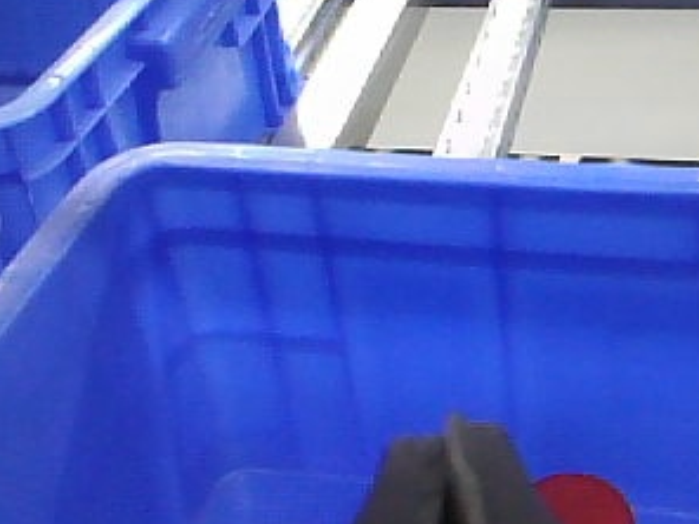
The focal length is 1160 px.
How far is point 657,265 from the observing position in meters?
0.389

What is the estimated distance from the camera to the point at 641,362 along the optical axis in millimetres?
418

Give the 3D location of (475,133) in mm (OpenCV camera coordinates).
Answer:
(79, -81, 723)

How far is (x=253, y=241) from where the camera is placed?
431mm

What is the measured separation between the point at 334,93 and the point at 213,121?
0.420 ft

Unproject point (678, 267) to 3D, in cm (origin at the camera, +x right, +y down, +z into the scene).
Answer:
(11.1, 0.2, 38.8)

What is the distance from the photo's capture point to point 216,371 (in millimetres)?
477

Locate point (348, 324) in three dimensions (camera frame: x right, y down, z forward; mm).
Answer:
(0, 24, 444)

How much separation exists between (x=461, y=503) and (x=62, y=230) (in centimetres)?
31.7

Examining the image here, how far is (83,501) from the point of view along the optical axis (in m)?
0.406

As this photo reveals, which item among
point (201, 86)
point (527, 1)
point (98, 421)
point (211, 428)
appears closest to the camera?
point (98, 421)

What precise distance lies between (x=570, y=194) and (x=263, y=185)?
109 mm

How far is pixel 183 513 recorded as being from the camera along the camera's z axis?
19.07 inches

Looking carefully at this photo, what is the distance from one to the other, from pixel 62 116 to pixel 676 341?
26.3 cm

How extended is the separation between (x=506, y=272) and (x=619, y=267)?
0.040 metres

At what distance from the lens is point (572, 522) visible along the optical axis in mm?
377

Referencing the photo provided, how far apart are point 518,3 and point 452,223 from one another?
0.533m

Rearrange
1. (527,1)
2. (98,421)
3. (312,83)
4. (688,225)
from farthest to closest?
1. (527,1)
2. (312,83)
3. (98,421)
4. (688,225)

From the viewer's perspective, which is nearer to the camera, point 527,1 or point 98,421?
point 98,421

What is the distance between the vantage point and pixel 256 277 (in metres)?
0.441

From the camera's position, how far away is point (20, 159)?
1.535ft

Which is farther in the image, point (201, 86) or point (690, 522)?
point (201, 86)

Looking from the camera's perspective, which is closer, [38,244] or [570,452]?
[38,244]
